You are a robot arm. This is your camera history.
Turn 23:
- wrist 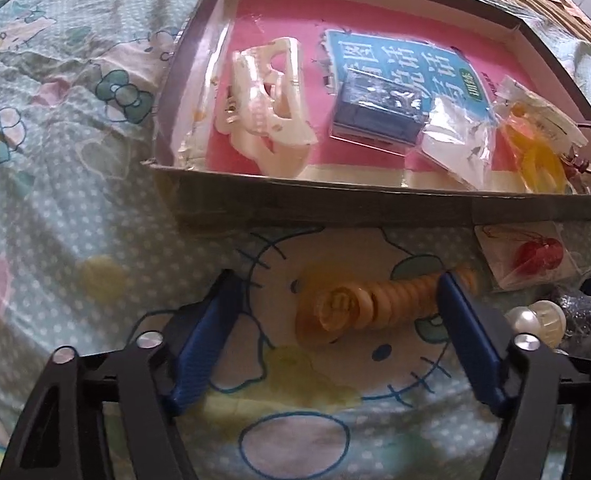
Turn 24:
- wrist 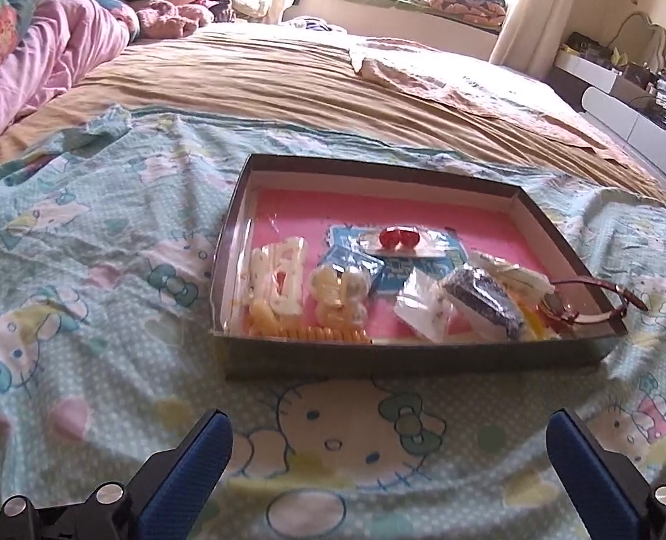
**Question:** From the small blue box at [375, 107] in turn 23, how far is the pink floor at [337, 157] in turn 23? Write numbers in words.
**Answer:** thirty millimetres

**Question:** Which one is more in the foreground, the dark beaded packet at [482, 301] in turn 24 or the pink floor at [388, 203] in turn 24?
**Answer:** the dark beaded packet

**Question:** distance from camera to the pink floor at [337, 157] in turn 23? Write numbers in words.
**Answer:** one hundred fifty-one millimetres

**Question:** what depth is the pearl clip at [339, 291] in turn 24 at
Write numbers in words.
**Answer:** two hundred thirty-two millimetres

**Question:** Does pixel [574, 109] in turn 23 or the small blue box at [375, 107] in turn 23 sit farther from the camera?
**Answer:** pixel [574, 109] in turn 23

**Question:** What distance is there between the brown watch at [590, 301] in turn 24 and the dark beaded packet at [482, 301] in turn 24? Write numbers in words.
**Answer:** one hundred thirty-four millimetres

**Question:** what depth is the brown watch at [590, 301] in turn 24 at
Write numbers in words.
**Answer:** two hundred eighty-five millimetres

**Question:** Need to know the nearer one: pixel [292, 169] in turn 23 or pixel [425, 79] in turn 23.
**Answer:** pixel [292, 169] in turn 23

